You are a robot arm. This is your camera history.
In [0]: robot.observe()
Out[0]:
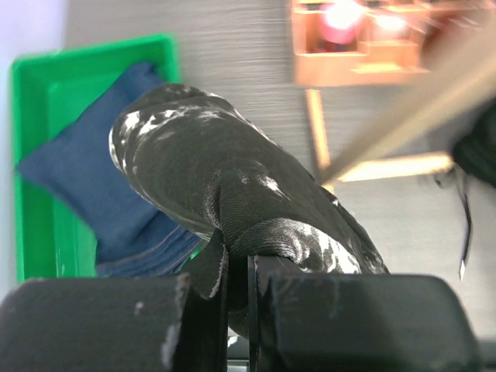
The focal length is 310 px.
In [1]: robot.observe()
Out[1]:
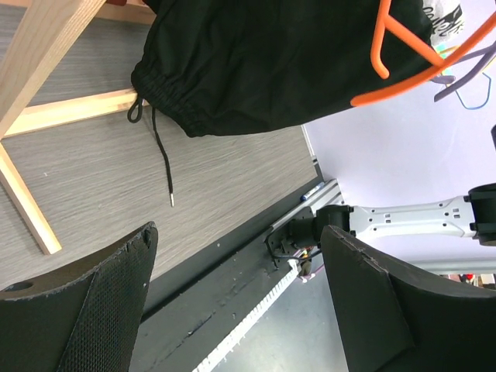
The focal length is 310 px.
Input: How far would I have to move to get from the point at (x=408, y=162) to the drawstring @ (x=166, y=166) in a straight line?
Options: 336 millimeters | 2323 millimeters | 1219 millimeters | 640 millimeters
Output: 640 millimeters
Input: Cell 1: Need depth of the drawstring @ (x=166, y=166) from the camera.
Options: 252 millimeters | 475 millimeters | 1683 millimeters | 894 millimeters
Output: 475 millimeters
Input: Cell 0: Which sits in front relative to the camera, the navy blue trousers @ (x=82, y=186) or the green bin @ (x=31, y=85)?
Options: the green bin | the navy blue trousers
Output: the navy blue trousers
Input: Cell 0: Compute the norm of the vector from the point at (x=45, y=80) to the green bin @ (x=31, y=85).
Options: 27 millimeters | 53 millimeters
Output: 27 millimeters
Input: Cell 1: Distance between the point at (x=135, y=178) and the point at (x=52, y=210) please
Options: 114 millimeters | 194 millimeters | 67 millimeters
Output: 114 millimeters
